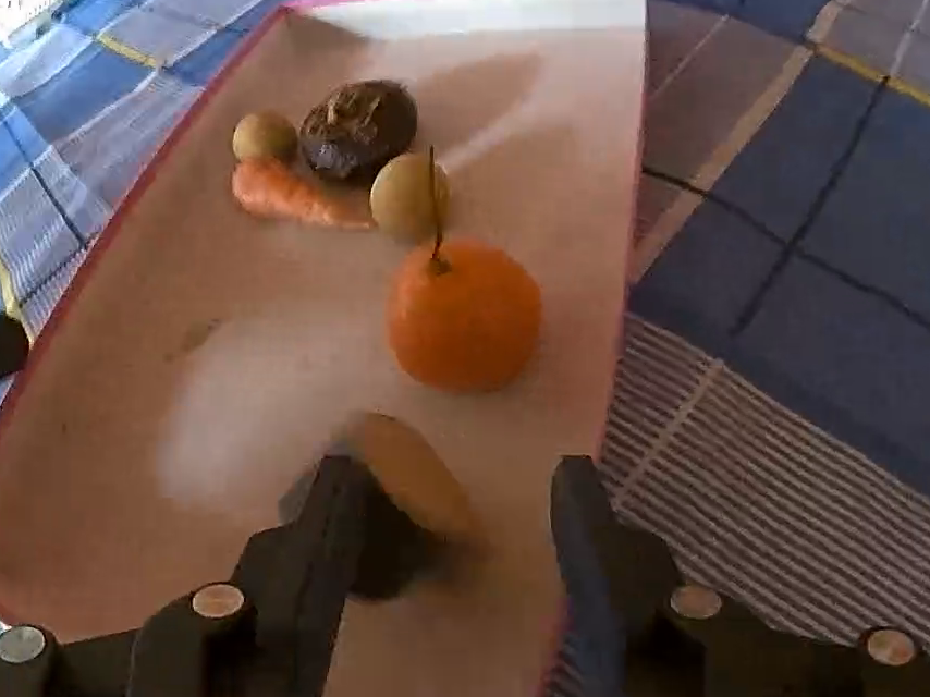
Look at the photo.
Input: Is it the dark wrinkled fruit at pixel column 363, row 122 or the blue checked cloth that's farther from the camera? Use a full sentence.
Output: Of the dark wrinkled fruit at pixel column 363, row 122 and the blue checked cloth, the one with the larger depth is the dark wrinkled fruit.
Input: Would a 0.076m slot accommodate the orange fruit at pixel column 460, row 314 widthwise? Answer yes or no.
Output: Yes.
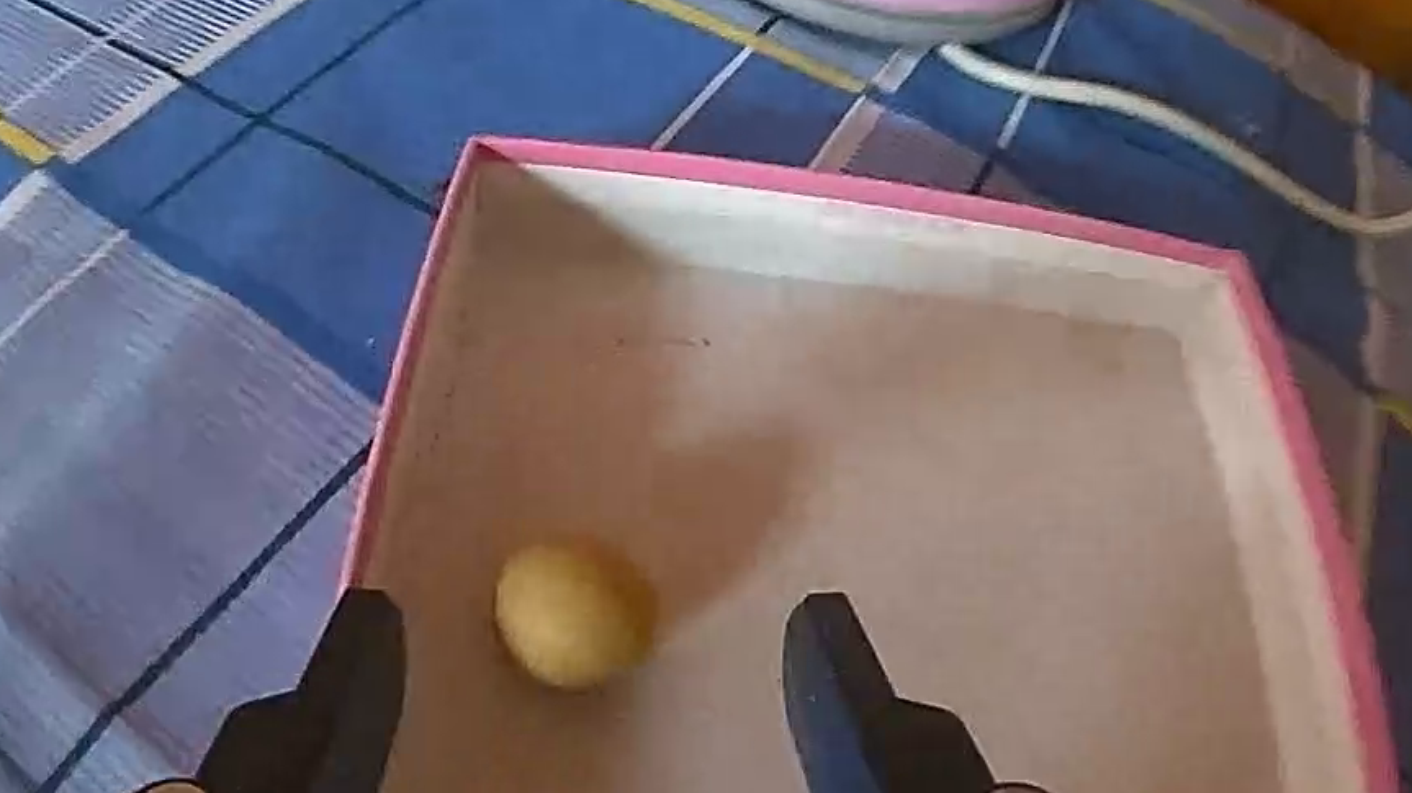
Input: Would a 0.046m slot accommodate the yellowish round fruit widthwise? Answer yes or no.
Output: Yes.
